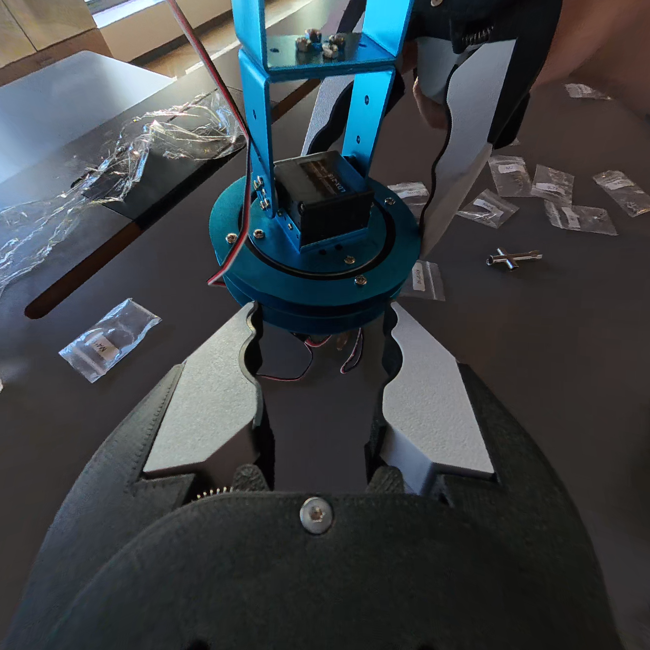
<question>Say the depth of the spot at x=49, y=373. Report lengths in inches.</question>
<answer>around 8 in</answer>
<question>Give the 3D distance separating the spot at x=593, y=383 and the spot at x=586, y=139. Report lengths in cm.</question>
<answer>around 33 cm</answer>
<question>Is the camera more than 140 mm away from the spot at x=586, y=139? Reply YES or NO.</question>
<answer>YES</answer>
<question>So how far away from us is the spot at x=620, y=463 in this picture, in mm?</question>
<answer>around 176 mm</answer>
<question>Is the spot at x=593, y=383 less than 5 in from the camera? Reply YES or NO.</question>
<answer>NO</answer>
